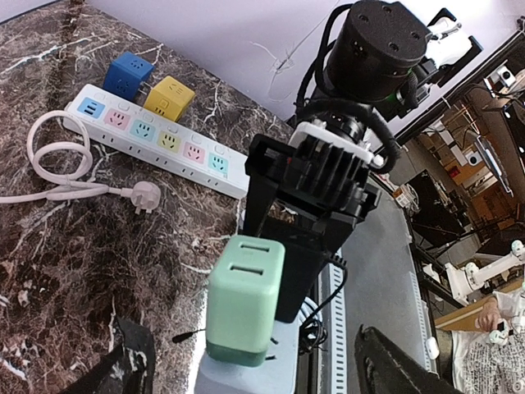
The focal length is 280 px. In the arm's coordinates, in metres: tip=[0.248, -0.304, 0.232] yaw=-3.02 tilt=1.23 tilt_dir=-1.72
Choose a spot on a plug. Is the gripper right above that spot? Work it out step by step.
Plug: pixel (144, 196)
Spot straight below the gripper: (246, 352)
Gap right in the image ≈ -0.033 m
Gap up in the image ≈ 0.193 m
Image right, in the arm's axes = (cos(yaw), sin(yaw)) = (cos(-3.02), sin(-3.02)) = (-0.993, -0.121)
Image up, in the arm's axes = (-sin(yaw), cos(yaw)) = (0.121, -0.993)
Move = gap right × image right + gap up × image up = -0.033 × (-0.993, -0.121) + 0.193 × (0.121, -0.993) = (0.056, -0.188) m
Target = tip + move = (0.248, -0.304) + (0.056, -0.188) = (0.304, -0.492) m
Distance to move = √(0.056² + (-0.188)²) = 0.196 m
Lined up (within 0.02 m)? 0.196 ≥ 0.02, so no
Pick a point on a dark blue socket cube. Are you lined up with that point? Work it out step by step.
Dark blue socket cube: pixel (130, 70)
Spot straight below the gripper: (246, 352)
Gap right in the image ≈ -0.132 m
Gap up in the image ≈ 0.378 m
Image right, in the arm's axes = (cos(yaw), sin(yaw)) = (cos(-3.02), sin(-3.02)) = (-0.993, -0.121)
Image up, in the arm's axes = (-sin(yaw), cos(yaw)) = (0.121, -0.993)
Move = gap right × image right + gap up × image up = -0.132 × (-0.993, -0.121) + 0.378 × (0.121, -0.993) = (0.177, -0.359) m
Target = tip + move = (0.248, -0.304) + (0.177, -0.359) = (0.425, -0.663) m
Distance to move = √(0.177² + (-0.359)²) = 0.400 m
Lined up (within 0.02 m)? 0.400 ≥ 0.02, so no
